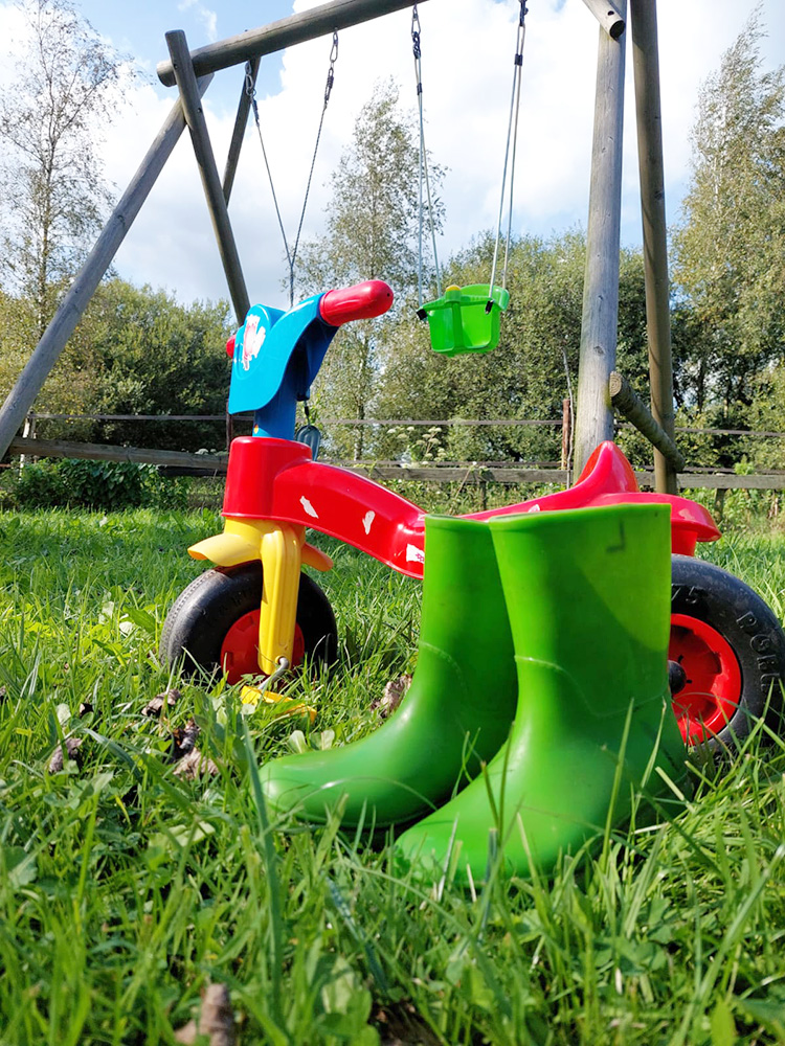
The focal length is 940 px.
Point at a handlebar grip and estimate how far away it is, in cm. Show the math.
Pixel: (356, 302)
Endpoints: (319, 312), (391, 292)
Apparent size = √((391 − 319)² + (312 − 292)²) = 75 px
True size ≈ 6.2 cm
Distance = focal length × true size ÷ apparent size = 940 × 6.2 ÷ 75 = 77.7 cm
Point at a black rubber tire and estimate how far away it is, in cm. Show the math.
Pixel: (226, 608)
Endpoints: (163, 624), (333, 614)
Apparent size = √((333 − 163)² + (624 − 614)²) = 170 px
True size ≈ 14.3 cm
Distance = focal length × true size ÷ apparent size = 940 × 14.3 ÷ 170 = 79.1 cm
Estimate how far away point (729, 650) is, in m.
0.68
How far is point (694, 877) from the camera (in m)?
0.52
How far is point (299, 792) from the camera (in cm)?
55.4
